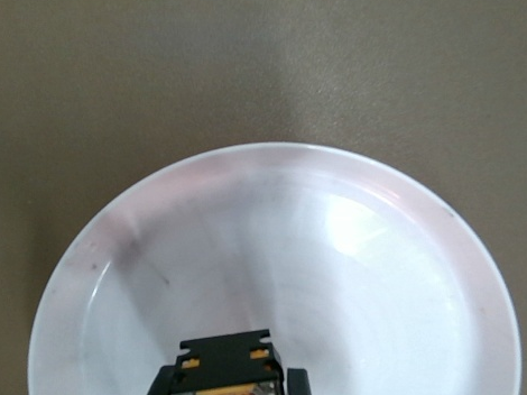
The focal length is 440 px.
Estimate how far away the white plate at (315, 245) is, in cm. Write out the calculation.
Actual span ~ 17.3 cm
Edge pixels: (52, 277), (516, 326)
Apparent span = sqrt((516 - 52)**2 + (326 - 277)**2) = 467 px
Distance from the camera = focal length * actual span / apparent span = 440 * 17.3 / 467 = 16.3 cm
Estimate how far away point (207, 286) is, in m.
0.169
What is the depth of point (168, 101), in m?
0.158
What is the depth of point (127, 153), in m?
0.161
